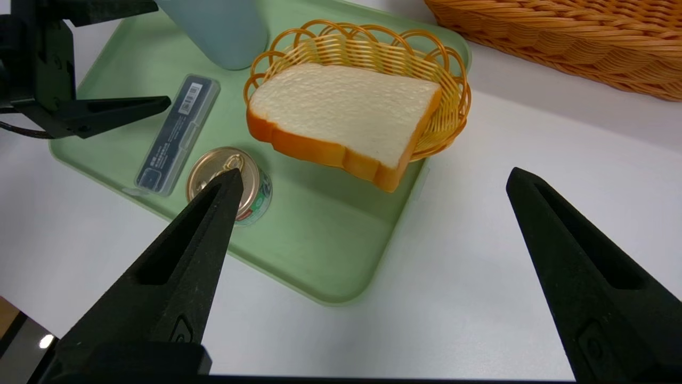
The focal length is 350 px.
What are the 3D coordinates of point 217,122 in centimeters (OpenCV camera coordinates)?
(-12.7, -7.2, 34.7)

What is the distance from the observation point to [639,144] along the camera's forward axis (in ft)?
0.899

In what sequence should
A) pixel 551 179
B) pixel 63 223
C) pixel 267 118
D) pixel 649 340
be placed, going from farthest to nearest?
pixel 63 223 > pixel 551 179 > pixel 267 118 > pixel 649 340

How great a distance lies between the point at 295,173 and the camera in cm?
31.8

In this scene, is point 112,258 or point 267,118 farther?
point 112,258

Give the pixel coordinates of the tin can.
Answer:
[250, 186]

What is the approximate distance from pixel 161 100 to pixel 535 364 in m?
0.343

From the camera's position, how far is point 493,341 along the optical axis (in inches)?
10.06

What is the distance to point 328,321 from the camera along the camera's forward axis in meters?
0.280

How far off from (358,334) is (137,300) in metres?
0.232

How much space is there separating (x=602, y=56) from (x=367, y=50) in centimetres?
17.7

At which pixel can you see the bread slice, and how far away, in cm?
(343, 114), 24.5 cm

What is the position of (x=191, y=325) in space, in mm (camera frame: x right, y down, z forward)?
(-34, 29, 76)

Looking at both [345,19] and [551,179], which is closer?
[551,179]

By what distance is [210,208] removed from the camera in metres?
0.093

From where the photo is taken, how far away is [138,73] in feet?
1.255

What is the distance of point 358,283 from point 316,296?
0.037 m

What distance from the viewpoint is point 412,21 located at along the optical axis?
0.332 metres

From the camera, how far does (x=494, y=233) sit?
27.6cm
